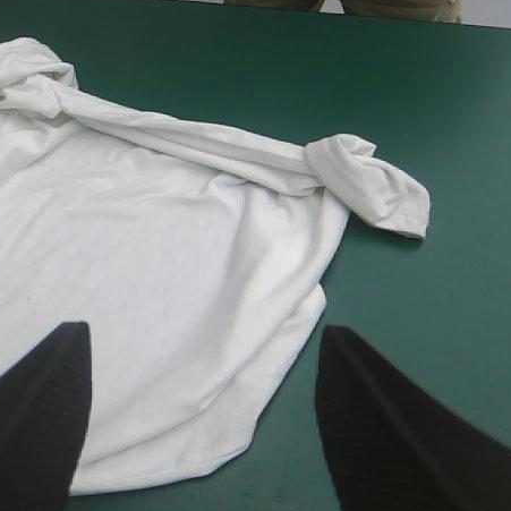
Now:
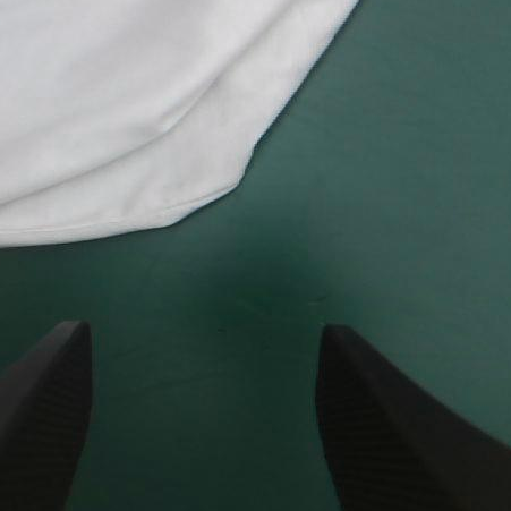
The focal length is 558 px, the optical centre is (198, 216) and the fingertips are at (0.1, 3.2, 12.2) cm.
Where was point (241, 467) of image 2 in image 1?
out of view
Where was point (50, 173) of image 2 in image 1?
[129, 437]
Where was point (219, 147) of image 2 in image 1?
[236, 420]
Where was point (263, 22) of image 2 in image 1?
[258, 345]
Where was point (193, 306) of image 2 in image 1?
out of view
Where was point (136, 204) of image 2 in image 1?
[185, 460]
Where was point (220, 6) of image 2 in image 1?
[234, 335]
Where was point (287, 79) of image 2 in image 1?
[273, 378]
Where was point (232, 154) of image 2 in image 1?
[244, 425]
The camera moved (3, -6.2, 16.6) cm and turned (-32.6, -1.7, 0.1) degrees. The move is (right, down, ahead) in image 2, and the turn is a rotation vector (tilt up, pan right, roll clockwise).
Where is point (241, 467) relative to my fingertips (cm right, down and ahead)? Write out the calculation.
In image 1: out of view, so can't triangulate
Depth ≈ 23.7 cm
Right of the camera = (x - centre x) × depth / focal length = (241 - 198) × 23.7 / 558 = 1.8 cm
Down from the camera = (y - centre y) × depth / focal length = (467 - 216) × 23.7 / 558 = 10.7 cm
From the fingertips = (right, down, depth) - fingertips = (1.8, 10.7, 23.7) - (0.1, 3.2, 12.2) = (1.7, 7.5, 11.5) cm
Would closing now pinch that exact spot? no
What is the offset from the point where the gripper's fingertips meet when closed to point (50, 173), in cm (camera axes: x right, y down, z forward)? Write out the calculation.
In image 1: (129, 437)
Lens distortion: small
Without the rotation = (129, 437) rotated by (32.6, 1.7, -0.1) degrees = (149, 108)
Parallax in x = 149 - 50 = 99 px
Pixels from centre = 149 - 198 = -49 px
Depth = (focal length × move right - pixels from centre × move ahead) / parallax = (558 × 3 - (-49) × 16.6) / 99 = (1674 - (-813.4)) / 99 = 2487.4 / 99 = 25.1 cm
Right of the camera = (x - centre x) × depth / focal length = (50 - 198) × 25.1 / 558 = -6.7 cm
Down from the camera = (y - centre y) × depth / focal length = (173 - 216) × 25.1 / 558 = -1.9 cm
From the fingertips = (right, down, depth) - fingertips = (-6.7, -1.9, 25.1) - (0.1, 3.2, 12.2) = (-6.8, -5.1, 12.9) cm
Would closing now pinch that exact spot? no
